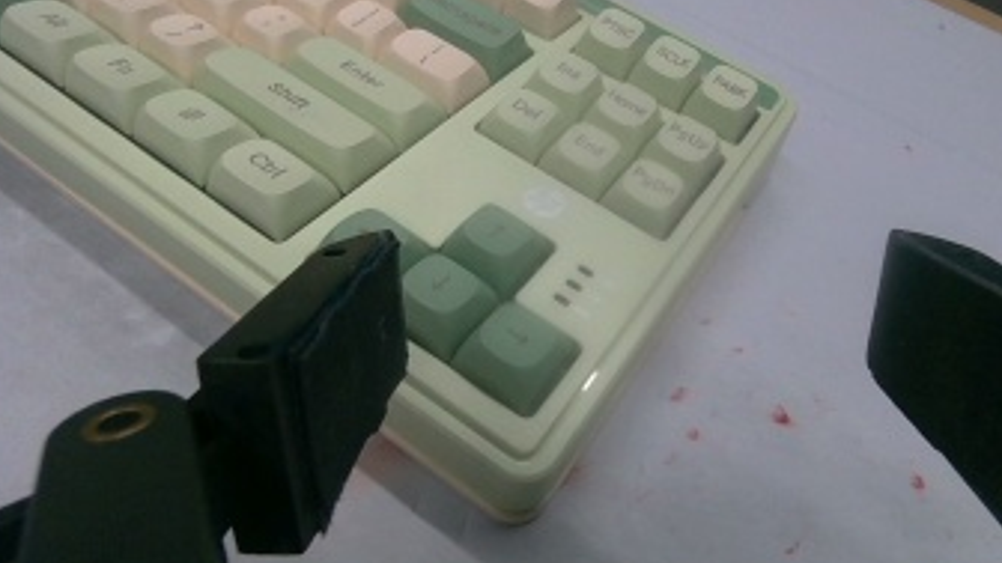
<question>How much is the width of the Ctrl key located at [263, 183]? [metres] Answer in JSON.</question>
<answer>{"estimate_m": 0.023}</answer>
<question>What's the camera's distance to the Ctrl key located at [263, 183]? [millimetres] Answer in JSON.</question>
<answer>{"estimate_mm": 137}</answer>
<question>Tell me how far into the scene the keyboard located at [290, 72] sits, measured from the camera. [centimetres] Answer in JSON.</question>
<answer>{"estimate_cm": 16.6}</answer>
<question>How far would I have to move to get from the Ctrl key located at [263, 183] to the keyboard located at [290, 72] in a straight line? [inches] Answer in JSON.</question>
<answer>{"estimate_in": 1.7}</answer>
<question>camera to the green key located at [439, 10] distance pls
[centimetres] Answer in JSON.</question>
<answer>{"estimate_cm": 18.5}</answer>
